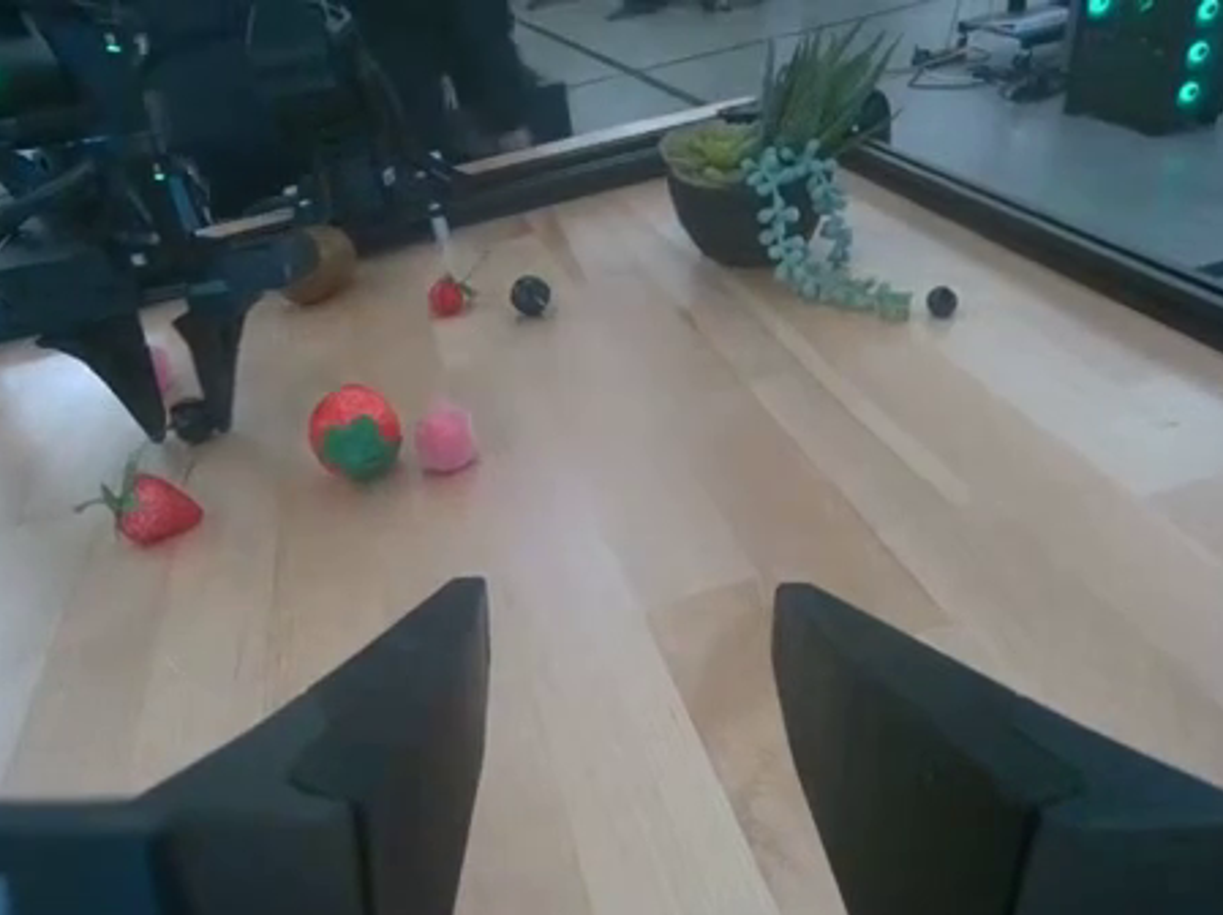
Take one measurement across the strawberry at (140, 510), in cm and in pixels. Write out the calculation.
True size ≈ 2.9 cm
Opposite edges: (124, 535), (161, 481)
Apparent size = sqrt((161 - 124)^2 + (535 - 481)^2) = 65 px
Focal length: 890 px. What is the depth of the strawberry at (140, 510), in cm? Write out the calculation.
Depth = focal length * true size / apparent size = 890 * 2.9 / 65 = 39.7 cm
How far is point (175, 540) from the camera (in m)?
0.405
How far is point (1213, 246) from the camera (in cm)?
203.1
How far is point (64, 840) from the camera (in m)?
0.034
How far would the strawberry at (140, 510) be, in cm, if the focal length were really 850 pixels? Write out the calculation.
Depth = focal length * true size / apparent size = 850 * 2.9 / 65 = 37.9 cm
